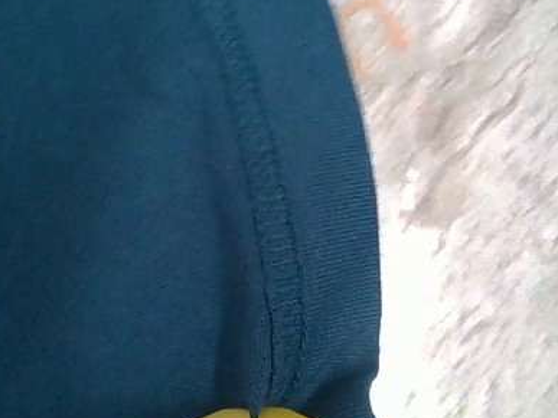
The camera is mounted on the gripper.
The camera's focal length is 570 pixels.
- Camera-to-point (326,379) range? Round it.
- 0.09 meters.
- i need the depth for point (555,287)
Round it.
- 0.11 meters.
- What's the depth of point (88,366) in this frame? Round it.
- 0.09 meters.
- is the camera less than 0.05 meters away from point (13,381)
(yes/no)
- No.
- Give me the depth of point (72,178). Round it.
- 0.09 meters.
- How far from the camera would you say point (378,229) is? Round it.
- 0.10 meters.
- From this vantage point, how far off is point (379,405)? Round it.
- 0.10 meters.
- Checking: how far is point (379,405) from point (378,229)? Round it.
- 0.03 meters.
